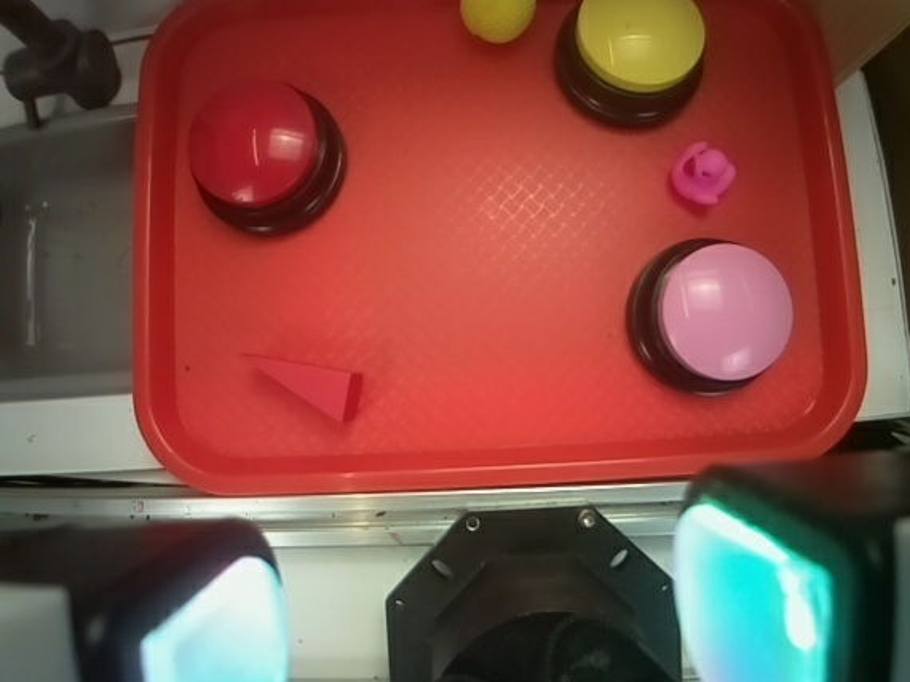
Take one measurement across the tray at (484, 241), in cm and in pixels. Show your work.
Real size ≈ 40.5 cm
Opposite edges: (135, 237), (849, 220)
Size in the image = √((849 - 135)² + (237 - 220)²) = 714 px
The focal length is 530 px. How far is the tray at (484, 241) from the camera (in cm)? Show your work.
Distance from the camera = focal length × real size / size in the image = 530 × 40.5 / 714 = 30.1 cm
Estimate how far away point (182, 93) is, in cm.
30.2
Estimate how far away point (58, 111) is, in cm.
30.7
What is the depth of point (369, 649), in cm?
28.7
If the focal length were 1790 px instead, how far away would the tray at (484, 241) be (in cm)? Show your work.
Distance from the camera = focal length × real size / size in the image = 1790 × 40.5 / 714 = 101.5 cm
